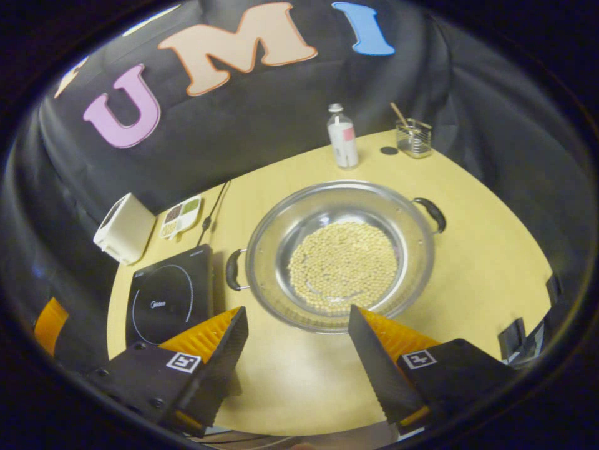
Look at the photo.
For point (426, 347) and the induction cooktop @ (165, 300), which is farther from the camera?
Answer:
The more distant is the induction cooktop @ (165, 300).
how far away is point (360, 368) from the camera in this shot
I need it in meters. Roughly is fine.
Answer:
Point (360, 368) sits about 0.20 m away.
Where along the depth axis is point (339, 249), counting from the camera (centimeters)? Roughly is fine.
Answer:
I'd say 34 cm.
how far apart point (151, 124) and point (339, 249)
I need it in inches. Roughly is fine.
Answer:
About 24 in apart.
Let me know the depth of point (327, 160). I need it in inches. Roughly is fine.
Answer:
22 in.
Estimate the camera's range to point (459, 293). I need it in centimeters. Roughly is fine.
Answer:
Approximately 22 cm.
